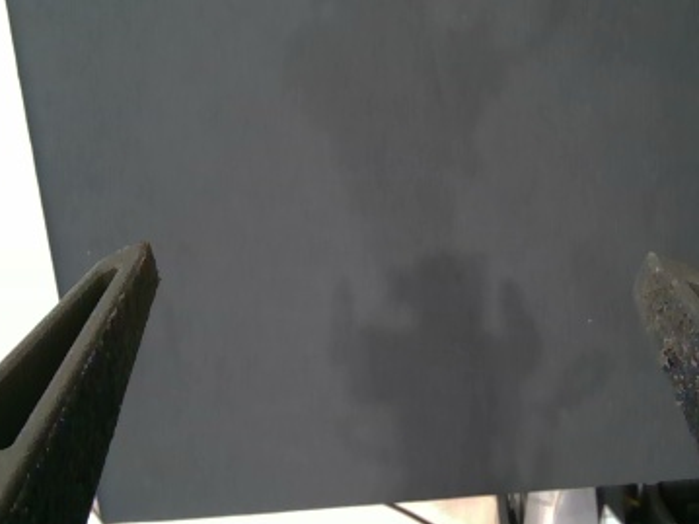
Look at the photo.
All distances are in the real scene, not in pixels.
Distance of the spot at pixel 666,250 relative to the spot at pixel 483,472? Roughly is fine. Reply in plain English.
Approximately 18 centimeters.
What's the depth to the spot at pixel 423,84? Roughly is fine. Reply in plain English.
The camera is 41 centimeters from the spot at pixel 423,84.
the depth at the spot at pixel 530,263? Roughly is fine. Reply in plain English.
Looks like 40 centimeters.
